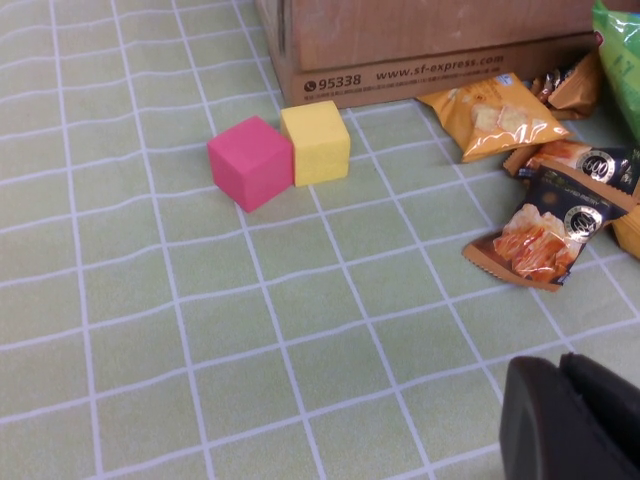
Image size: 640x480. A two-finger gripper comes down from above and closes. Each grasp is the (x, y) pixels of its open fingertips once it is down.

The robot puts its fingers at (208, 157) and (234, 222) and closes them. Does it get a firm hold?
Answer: Yes

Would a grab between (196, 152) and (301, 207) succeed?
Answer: Yes

